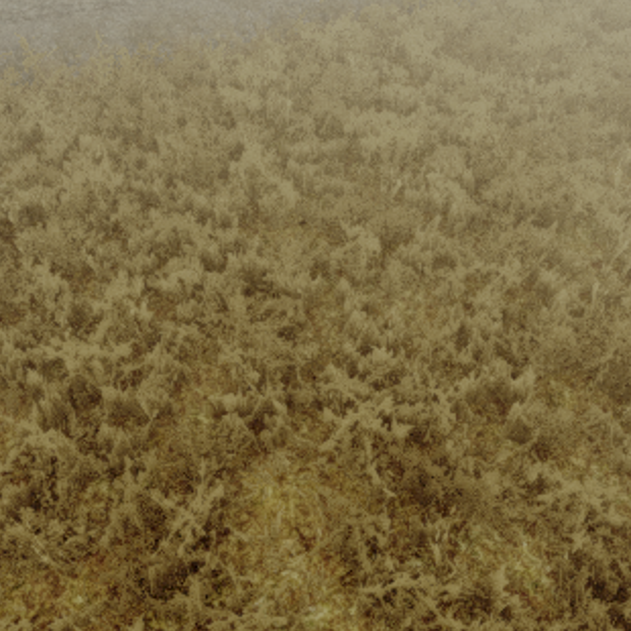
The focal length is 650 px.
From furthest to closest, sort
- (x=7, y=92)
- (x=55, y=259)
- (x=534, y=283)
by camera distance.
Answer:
(x=7, y=92)
(x=534, y=283)
(x=55, y=259)

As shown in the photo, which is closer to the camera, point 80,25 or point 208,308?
point 208,308

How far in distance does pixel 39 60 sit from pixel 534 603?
310 inches

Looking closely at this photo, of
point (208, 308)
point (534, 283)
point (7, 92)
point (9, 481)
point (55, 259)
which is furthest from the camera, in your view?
point (7, 92)

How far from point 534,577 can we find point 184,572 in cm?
228

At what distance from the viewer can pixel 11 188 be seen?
21.7 feet

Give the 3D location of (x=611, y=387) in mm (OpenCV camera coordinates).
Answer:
(2362, 530, 5614)

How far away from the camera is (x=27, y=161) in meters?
6.52

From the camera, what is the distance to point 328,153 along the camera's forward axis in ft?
23.4

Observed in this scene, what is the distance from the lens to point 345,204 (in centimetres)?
598

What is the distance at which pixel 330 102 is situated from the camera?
7.13 m

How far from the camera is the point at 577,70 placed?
27.2 feet

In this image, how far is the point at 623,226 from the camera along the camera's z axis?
20.7ft

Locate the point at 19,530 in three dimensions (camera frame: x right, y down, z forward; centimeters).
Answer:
(-176, 124, 396)

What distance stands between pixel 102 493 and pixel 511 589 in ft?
9.29

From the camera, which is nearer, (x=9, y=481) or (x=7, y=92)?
(x=9, y=481)

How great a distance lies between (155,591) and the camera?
4346 millimetres

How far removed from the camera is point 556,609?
4.56 meters

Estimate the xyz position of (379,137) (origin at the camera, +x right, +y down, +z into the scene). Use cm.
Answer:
(67, -191, 675)

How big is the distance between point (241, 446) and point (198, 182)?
3.31m

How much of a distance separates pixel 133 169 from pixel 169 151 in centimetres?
45

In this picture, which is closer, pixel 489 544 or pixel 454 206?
pixel 489 544

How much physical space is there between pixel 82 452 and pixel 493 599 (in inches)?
114
